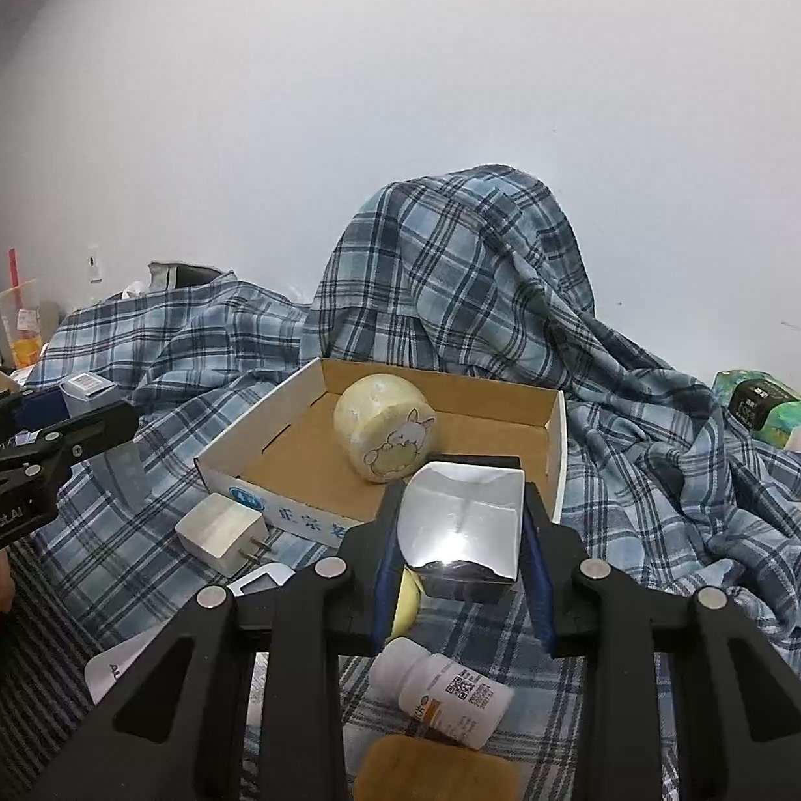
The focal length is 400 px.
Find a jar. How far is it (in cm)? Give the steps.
Location: (387, 434)
Opposite edges: (342, 448), (428, 403)
Span in pixels = √((428 - 342)² + (448 - 403)²) = 97 px
Actual span ≈ 6.7 cm
Distance = focal length · actual span / span in pixels = 400 · 6.7 / 97 = 27.6 cm
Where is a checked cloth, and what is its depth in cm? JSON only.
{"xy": [686, 476], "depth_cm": 24.3}
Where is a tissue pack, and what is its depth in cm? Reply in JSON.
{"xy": [771, 407], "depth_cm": 31.4}
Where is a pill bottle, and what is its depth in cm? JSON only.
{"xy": [442, 691], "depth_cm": 12.7}
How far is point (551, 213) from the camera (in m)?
0.332
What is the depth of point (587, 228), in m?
0.429
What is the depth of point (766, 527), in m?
0.195
